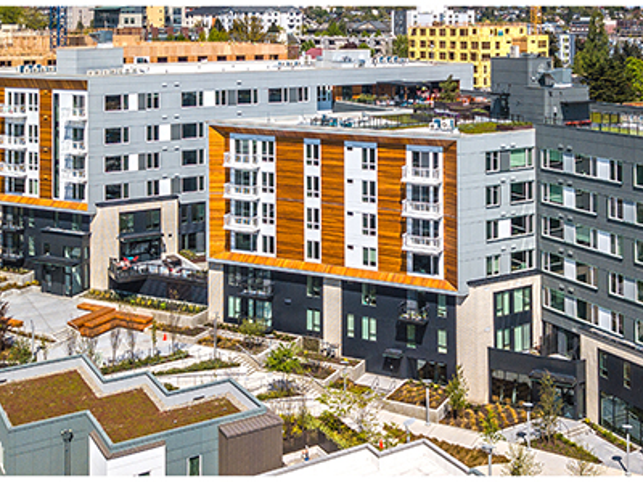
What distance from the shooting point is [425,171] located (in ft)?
230

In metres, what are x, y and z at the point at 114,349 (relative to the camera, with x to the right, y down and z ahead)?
(-15.26, 8.05, 75.60)

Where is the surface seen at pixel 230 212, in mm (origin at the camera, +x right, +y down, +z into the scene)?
(-7174, -2232, 80176)

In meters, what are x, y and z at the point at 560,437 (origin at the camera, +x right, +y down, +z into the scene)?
(15.32, 12.67, 63.38)

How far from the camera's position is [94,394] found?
58.0 metres

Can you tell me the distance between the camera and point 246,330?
7737cm

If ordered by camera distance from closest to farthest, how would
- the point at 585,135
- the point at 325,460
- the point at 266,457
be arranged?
the point at 325,460 < the point at 266,457 < the point at 585,135

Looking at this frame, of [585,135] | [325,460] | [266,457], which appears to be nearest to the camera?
[325,460]

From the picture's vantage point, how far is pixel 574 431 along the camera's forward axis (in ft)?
212

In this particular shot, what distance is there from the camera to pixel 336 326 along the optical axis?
7570 cm

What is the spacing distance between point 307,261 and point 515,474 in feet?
87.5

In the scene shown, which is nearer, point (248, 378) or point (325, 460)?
point (325, 460)

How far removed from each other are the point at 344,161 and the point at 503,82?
14.3m

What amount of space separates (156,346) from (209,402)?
25.0 metres

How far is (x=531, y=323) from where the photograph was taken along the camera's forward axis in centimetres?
7197

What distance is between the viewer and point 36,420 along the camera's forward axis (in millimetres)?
53856

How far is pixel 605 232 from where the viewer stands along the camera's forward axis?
6511 centimetres

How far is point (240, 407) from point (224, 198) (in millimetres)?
27543

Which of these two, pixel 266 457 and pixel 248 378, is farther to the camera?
pixel 248 378

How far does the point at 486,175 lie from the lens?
69315 millimetres

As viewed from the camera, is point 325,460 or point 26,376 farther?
point 26,376

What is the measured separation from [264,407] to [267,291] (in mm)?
25101

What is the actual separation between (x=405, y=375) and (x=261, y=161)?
65.5ft
